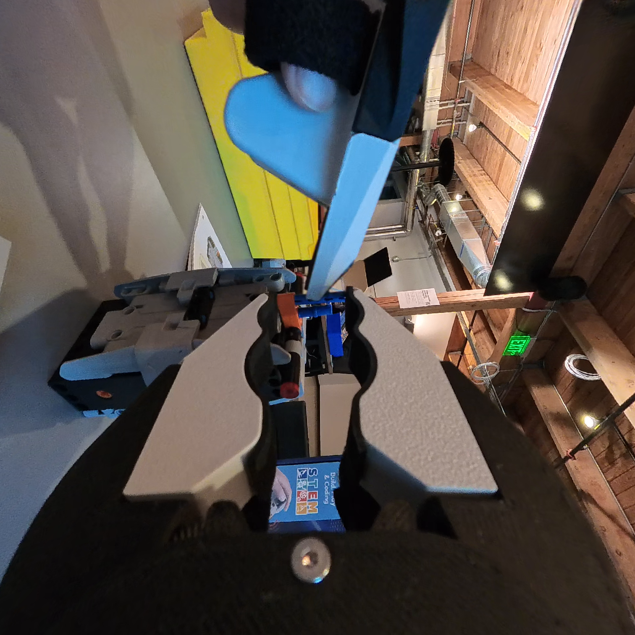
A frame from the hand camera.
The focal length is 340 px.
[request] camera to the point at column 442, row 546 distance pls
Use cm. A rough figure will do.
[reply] 5 cm
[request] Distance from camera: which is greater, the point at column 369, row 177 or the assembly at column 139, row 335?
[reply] the assembly at column 139, row 335
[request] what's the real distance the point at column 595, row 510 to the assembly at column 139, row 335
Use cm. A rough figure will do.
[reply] 485 cm
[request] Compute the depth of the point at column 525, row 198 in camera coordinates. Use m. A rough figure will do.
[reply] 2.94 m
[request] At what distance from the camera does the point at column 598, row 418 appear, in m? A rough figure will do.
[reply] 3.58 m
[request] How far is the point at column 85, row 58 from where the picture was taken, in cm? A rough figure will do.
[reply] 19 cm
